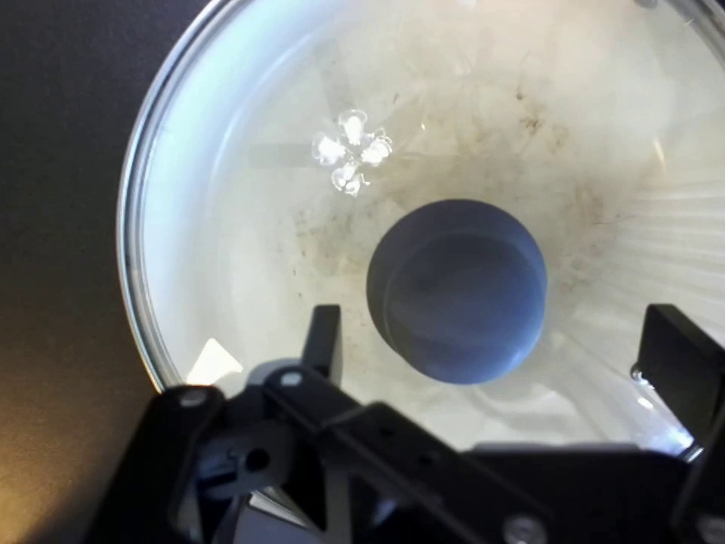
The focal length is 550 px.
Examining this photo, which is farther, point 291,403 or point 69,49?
point 69,49

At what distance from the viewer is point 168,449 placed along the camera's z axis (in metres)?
0.094

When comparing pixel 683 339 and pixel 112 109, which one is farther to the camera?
pixel 112 109

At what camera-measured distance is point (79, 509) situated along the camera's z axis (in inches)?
13.64

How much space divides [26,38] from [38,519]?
0.907ft

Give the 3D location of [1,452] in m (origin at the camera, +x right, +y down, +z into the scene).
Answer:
(-0.213, 0.107, 0.341)

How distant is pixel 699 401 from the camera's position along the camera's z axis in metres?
0.128

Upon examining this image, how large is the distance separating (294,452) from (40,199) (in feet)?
0.836

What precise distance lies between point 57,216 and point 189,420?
0.248 meters

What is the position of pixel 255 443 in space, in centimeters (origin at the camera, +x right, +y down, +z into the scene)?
(-2.1, 3.5, 11.3)

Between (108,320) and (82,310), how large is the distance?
1.5 cm

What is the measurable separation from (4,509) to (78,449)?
64 millimetres

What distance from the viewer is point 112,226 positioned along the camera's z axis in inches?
11.98

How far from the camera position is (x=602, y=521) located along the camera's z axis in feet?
0.259

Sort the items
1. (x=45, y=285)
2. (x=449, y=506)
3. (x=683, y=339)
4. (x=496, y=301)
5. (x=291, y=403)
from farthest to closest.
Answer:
(x=45, y=285), (x=496, y=301), (x=683, y=339), (x=291, y=403), (x=449, y=506)

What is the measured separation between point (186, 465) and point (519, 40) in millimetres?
228

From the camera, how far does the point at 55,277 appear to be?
0.313 m

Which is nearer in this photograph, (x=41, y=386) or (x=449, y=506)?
(x=449, y=506)

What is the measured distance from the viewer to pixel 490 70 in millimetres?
251

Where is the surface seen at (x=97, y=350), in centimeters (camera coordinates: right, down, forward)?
(-14.9, 4.5, 32.1)

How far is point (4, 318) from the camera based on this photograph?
0.321 metres

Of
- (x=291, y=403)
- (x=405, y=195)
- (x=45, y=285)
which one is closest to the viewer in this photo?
(x=291, y=403)

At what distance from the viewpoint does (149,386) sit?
0.324 m
